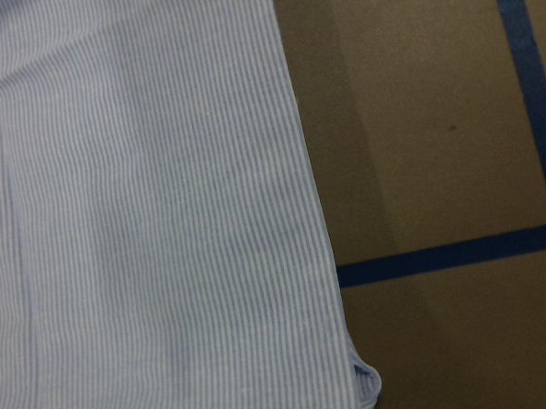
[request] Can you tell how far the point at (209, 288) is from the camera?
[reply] The depth is 0.196 m.
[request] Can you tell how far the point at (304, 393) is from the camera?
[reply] The depth is 0.177 m.
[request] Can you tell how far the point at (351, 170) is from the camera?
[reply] The depth is 0.187 m.
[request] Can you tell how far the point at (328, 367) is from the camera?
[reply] The depth is 0.176 m.
